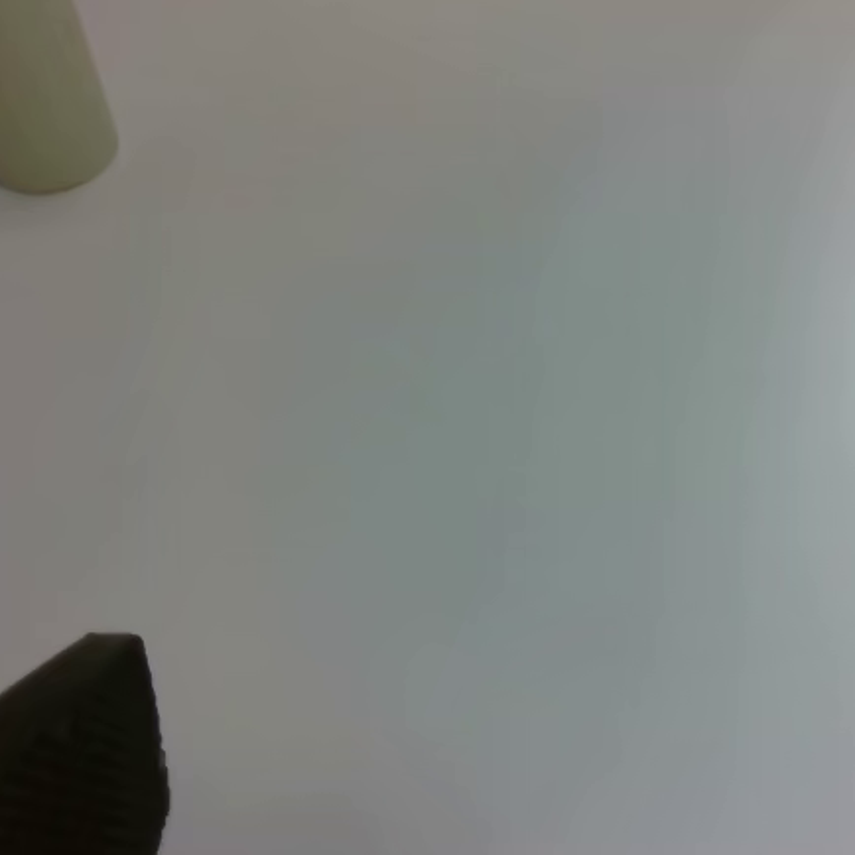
- EE vertical move in image to aim at the pale cup at (36, 79): Up
- end effector advance needed to reach the pale cup at (36, 79): 39.2 centimeters
- the pale cup at (36, 79) L-R distance from jaws: 21.1 centimeters to the left
